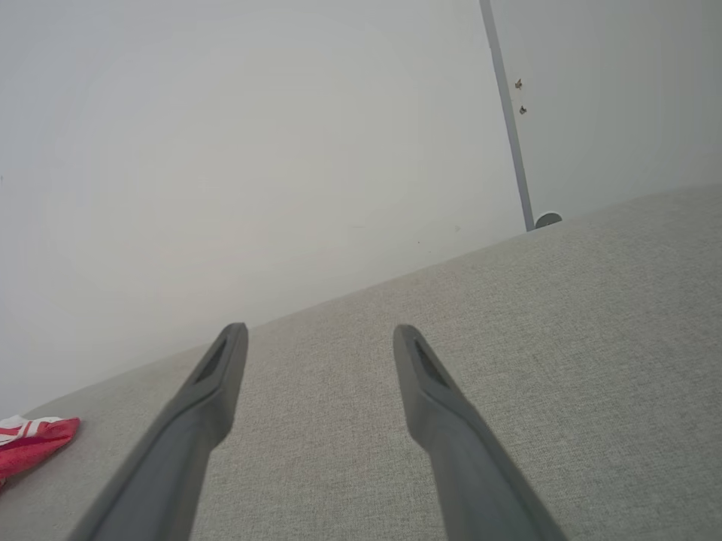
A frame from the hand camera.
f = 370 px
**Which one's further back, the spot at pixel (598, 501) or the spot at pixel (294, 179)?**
It's the spot at pixel (294, 179).

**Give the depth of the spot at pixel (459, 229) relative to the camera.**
I'd estimate 62.7 cm.

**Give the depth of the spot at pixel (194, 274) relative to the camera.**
Somewhere near 62.7 cm.

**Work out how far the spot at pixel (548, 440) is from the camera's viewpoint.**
About 21.1 cm from the camera.

